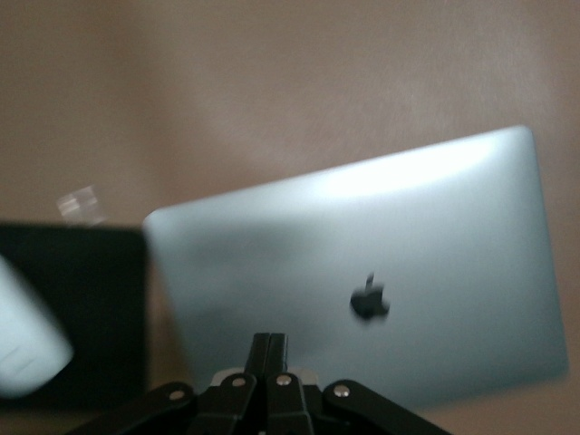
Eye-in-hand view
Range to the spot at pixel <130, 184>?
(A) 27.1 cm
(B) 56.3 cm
A
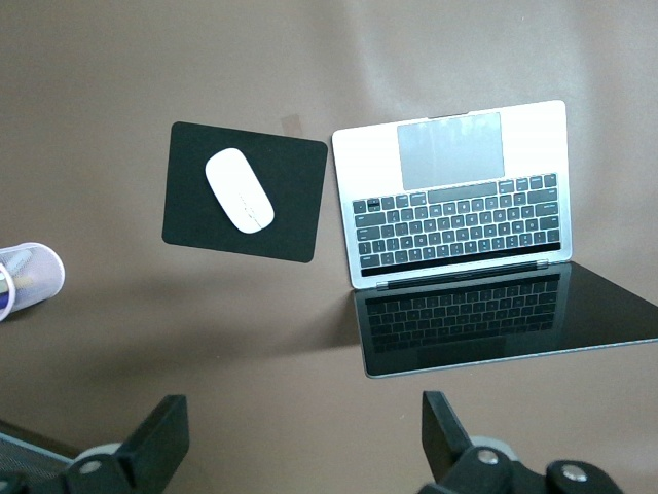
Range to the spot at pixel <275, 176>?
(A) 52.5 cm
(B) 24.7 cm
A
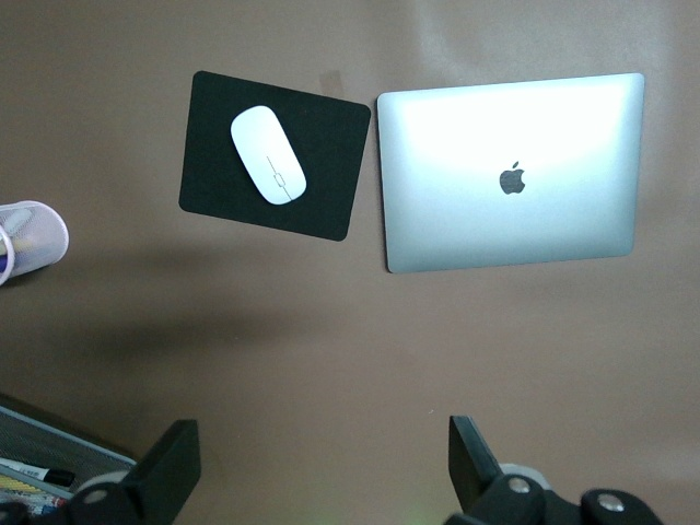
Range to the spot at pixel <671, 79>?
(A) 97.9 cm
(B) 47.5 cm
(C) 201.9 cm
B
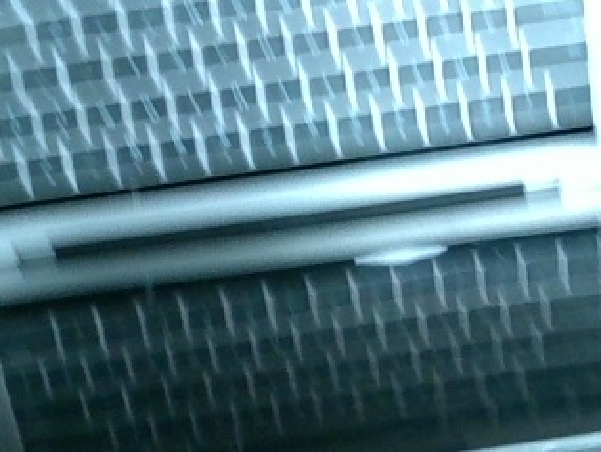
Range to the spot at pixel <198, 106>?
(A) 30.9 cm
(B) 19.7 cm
A
